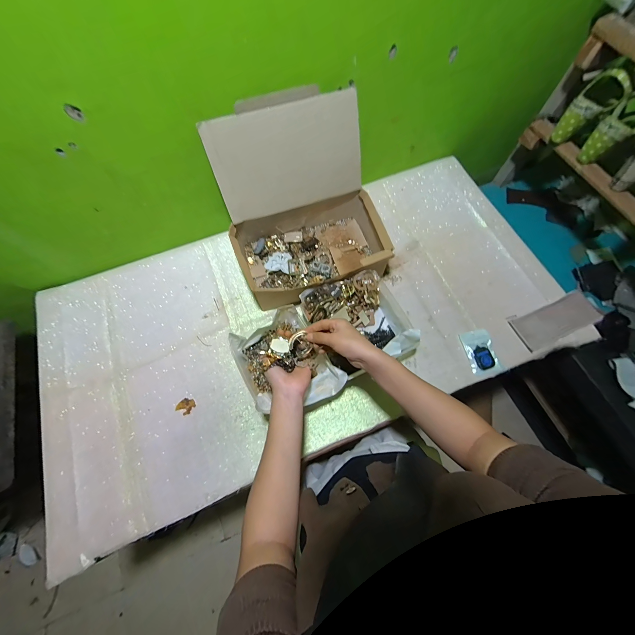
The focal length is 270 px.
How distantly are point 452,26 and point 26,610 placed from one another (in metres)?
2.225

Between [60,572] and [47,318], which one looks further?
[47,318]

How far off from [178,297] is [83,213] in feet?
0.794

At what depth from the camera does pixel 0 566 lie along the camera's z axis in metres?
1.025

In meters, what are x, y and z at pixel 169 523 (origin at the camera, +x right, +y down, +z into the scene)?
(-0.274, 0.382, 0.507)

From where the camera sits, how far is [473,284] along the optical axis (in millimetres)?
669

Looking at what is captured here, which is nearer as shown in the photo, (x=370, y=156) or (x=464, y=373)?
(x=464, y=373)

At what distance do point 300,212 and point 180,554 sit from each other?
137.5 cm

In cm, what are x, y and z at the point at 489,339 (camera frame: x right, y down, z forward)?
(38.6, 4.8, 61.3)

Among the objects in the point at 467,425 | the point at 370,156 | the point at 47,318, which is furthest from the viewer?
the point at 370,156

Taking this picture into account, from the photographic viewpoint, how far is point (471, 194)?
29.31 inches

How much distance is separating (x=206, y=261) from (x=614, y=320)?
1092 mm

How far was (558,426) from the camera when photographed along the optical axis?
99.0 cm

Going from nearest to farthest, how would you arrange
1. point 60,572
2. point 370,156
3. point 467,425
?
point 467,425
point 60,572
point 370,156

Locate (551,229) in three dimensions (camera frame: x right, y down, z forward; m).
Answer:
(0.746, -0.280, 0.869)

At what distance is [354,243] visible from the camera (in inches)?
27.51

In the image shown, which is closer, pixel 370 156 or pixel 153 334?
pixel 153 334

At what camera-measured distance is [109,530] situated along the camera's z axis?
1.662 ft

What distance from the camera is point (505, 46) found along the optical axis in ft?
2.034

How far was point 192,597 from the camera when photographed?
1066 millimetres

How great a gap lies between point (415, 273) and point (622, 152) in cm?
48.2

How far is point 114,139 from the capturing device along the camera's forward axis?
0.466 meters

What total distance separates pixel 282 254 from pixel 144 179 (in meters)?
0.312
